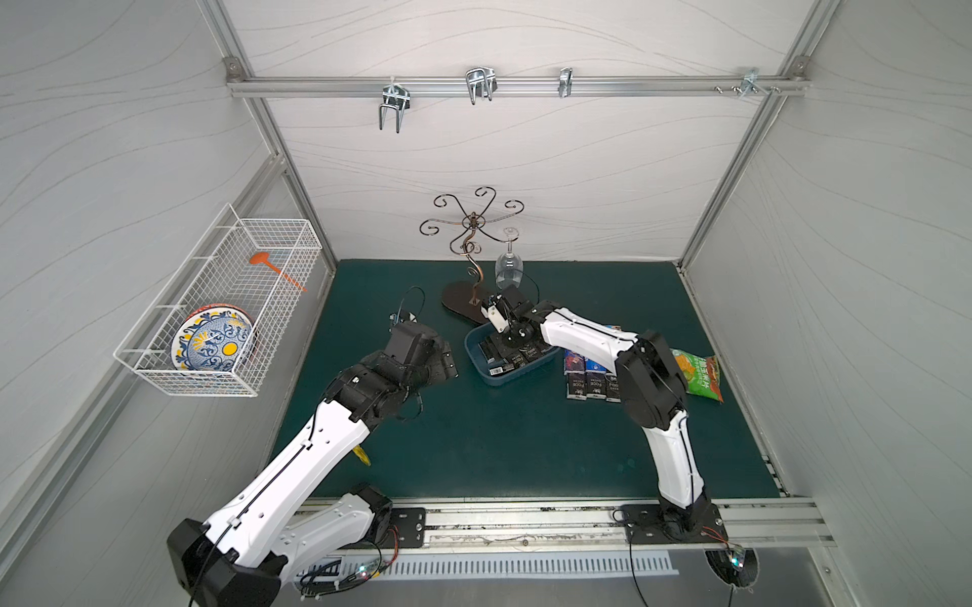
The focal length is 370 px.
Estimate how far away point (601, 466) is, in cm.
83.4
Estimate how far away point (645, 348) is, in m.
0.589
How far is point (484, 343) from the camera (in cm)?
88.6
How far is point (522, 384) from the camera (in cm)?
96.4
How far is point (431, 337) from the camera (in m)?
0.566
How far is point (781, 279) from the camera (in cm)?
85.6
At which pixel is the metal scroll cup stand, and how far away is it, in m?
(466, 244), 0.959 m
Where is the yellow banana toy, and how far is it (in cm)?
(358, 450), 80.1 cm
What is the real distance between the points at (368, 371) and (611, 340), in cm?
37.4
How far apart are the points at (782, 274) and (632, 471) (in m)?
0.572
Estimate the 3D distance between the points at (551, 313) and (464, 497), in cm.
45.2
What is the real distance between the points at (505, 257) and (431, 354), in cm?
39.0
